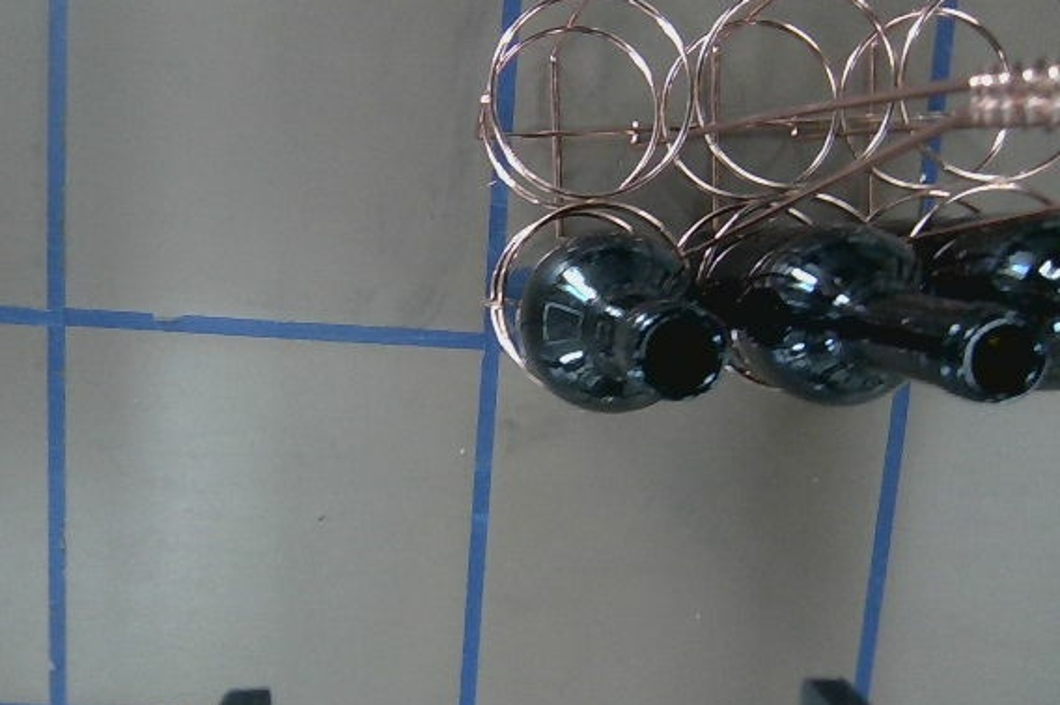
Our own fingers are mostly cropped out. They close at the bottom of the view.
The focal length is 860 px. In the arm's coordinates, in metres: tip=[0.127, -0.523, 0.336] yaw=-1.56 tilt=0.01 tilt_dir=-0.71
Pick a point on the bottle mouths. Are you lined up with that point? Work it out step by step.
Bottle mouths: pixel (678, 349)
Where the gripper would land: (486, 437)
Gap right in the image: about 0.048 m
Gap up in the image: about 0.061 m
Image right, in the arm's axes = (cos(yaw), sin(yaw)) = (cos(-1.56), sin(-1.56)) = (0.011, -1.000)
Image up, in the arm's axes = (-sin(yaw), cos(yaw)) = (1.000, 0.011)
Move = gap right * image right + gap up * image up = 0.048 * (0.011, -1.000) + 0.061 * (1.000, 0.011) = (0.062, -0.047) m
Target = tip + move = (0.127, -0.523) + (0.062, -0.047) = (0.189, -0.570) m
Length of the move = sqrt(0.062^2 + (-0.047)^2) = 0.078 m
Lined up (within 0.02 m)? 0.078 >= 0.02, so no
